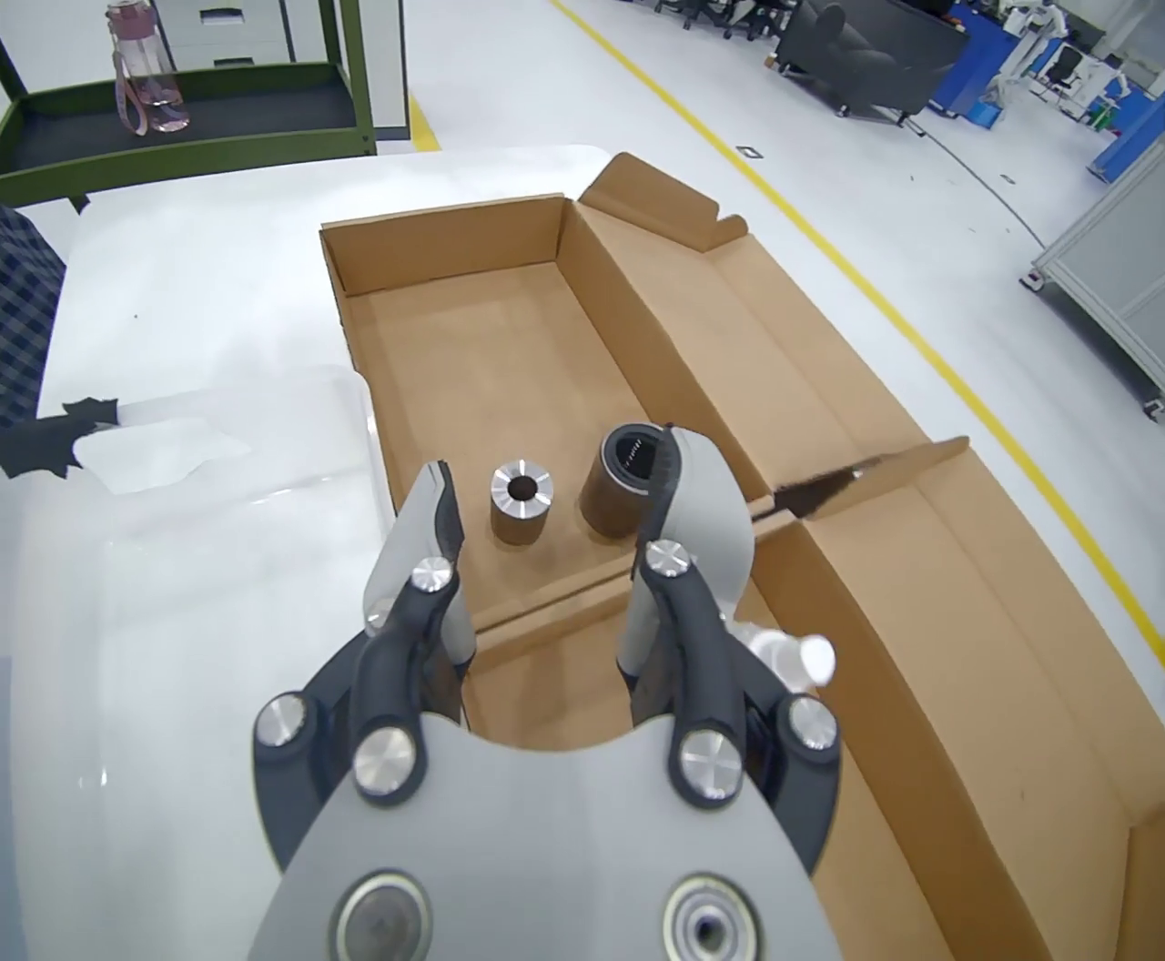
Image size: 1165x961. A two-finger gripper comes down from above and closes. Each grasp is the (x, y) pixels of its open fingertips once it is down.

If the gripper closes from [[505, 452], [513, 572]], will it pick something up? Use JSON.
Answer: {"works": true}

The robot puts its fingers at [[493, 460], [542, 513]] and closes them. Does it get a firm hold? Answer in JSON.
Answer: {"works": false, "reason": "finger_hits_object"}

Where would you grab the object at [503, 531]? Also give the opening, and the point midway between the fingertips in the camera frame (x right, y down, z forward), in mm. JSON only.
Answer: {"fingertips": [[474, 503], [563, 512]], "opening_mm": 58, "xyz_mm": [-34, 31, 286]}

